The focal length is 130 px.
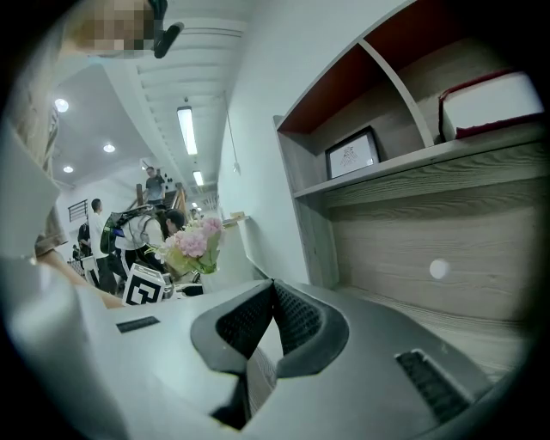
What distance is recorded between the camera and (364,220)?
31.0cm

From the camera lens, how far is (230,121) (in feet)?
4.244

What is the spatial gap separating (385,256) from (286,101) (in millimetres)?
703

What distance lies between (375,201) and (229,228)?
82.4 cm

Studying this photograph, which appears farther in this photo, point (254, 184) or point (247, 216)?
point (247, 216)

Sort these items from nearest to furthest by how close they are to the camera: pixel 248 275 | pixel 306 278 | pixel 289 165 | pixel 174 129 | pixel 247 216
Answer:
pixel 289 165, pixel 306 278, pixel 248 275, pixel 247 216, pixel 174 129

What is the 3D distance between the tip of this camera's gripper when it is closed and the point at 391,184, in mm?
318

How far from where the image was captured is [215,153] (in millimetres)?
2668

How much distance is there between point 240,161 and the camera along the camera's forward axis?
123.4cm

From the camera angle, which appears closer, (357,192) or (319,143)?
(357,192)

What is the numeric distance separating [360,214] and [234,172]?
1550 mm

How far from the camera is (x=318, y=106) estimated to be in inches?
10.35

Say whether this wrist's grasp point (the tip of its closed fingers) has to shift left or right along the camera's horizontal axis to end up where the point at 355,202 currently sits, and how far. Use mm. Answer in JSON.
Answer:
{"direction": "right", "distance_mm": 226}

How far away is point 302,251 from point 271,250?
16.65 inches

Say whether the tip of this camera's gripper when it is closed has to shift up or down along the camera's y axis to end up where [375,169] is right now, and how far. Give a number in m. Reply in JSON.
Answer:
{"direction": "up", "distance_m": 0.129}

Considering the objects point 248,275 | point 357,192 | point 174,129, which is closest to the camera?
point 357,192

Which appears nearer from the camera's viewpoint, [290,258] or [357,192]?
[357,192]

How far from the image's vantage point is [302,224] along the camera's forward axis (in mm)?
360

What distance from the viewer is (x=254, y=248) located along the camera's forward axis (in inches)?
57.54

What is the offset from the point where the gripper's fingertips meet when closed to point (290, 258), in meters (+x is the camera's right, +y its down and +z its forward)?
(0.099, 0.190, 0.677)

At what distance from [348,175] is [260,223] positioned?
935 mm

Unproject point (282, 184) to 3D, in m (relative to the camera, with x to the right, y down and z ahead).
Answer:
(0.037, -0.184, 0.670)

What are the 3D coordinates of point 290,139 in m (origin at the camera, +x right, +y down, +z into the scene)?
(0.048, -0.244, 0.362)

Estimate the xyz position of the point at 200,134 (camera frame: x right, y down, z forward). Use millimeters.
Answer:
(-1386, -1577, 1974)

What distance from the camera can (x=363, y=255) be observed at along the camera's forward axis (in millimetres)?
330

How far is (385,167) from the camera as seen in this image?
0.485ft

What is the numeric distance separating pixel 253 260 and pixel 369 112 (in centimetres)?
178.2
